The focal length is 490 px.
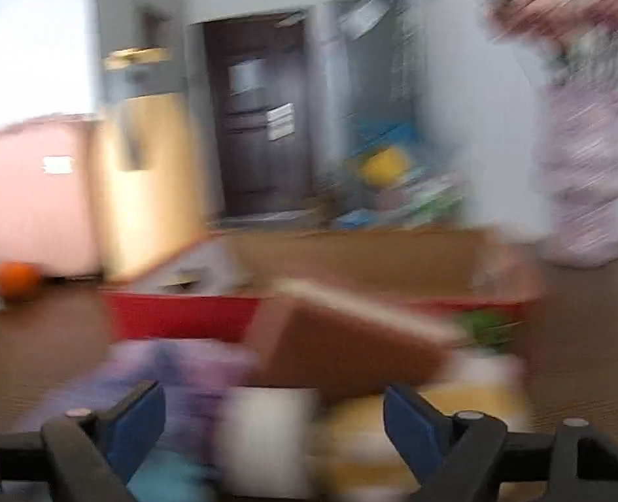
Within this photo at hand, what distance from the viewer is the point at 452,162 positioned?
2.335m

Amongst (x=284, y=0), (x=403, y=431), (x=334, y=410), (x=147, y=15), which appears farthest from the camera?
(x=284, y=0)

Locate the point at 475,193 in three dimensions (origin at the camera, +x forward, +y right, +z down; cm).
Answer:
(196.6, 70.5, -24.4)

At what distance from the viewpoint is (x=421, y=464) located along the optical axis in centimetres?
11.7

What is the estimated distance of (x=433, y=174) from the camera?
2.438 metres

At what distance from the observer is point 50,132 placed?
23.68 inches

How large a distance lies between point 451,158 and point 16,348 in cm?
226.5

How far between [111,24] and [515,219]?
2.793 m

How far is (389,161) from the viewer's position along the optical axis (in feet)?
8.948

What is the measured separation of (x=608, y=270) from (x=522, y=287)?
0.332m

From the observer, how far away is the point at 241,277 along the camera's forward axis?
583mm

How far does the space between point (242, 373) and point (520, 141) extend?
4.587 ft

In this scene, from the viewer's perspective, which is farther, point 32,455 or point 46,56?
point 46,56

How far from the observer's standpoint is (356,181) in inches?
125.32

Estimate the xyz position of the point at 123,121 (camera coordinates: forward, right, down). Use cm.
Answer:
(52.2, -21.3, -15.3)

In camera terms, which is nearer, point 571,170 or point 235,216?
point 571,170

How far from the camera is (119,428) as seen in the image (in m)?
0.110

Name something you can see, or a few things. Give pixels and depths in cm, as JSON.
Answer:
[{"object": "white roll", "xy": [267, 442], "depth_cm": 21.5}]
